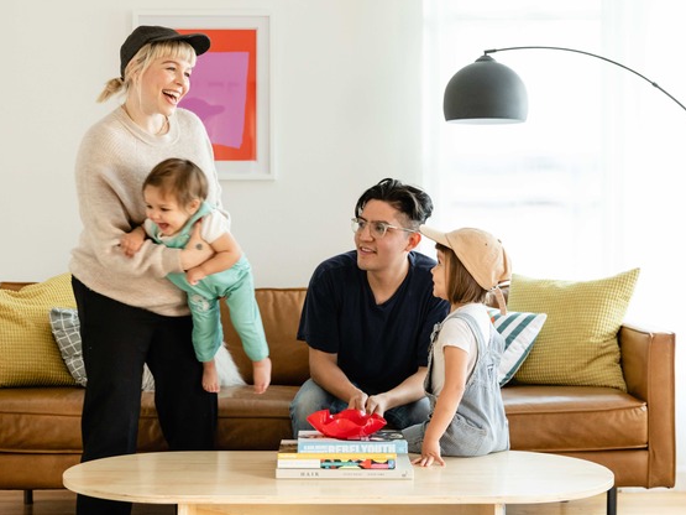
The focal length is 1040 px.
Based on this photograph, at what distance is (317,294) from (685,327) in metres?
1.79

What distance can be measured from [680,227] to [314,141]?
1.47 metres

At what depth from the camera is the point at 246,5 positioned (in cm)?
408

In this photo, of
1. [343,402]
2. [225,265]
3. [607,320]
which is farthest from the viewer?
[607,320]

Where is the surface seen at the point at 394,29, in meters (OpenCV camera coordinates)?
(0.21, -0.91, 4.13)

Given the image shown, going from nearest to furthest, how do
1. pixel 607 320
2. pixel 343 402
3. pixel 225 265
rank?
pixel 225 265 → pixel 343 402 → pixel 607 320

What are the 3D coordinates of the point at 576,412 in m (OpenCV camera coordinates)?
(0.71, 0.47, 3.22)

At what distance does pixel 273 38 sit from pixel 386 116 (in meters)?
0.54

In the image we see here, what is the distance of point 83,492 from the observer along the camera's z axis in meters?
2.08

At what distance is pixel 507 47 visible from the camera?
13.2 ft

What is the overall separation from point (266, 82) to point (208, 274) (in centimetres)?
181

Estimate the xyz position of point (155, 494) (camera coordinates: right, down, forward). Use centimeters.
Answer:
(-38, 48, 208)

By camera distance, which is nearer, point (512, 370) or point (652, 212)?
point (512, 370)

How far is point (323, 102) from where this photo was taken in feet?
13.6

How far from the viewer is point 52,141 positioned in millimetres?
4054

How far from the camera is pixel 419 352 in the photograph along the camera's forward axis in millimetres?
2958

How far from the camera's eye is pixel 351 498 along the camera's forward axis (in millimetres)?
2091

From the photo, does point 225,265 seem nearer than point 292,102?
Yes

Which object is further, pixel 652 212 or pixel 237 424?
pixel 652 212

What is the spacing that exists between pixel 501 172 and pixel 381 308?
1311 mm

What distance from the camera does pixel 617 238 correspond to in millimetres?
4037

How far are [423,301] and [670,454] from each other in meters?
0.97

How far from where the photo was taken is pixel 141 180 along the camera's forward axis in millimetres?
2489
